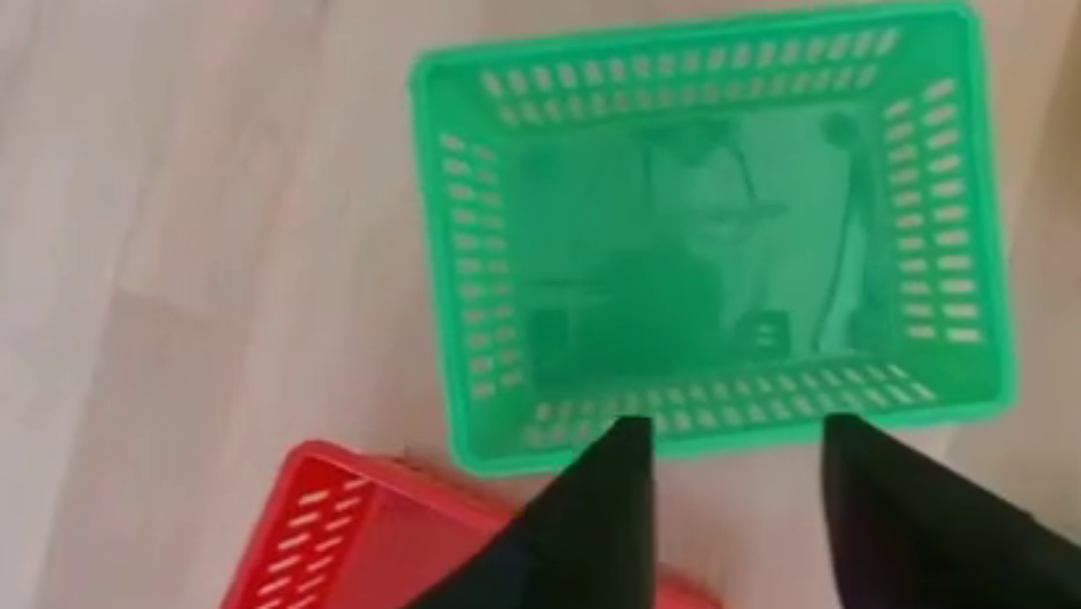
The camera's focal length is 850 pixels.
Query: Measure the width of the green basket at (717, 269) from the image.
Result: 15.1 cm
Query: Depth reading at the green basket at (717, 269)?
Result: 27.7 cm
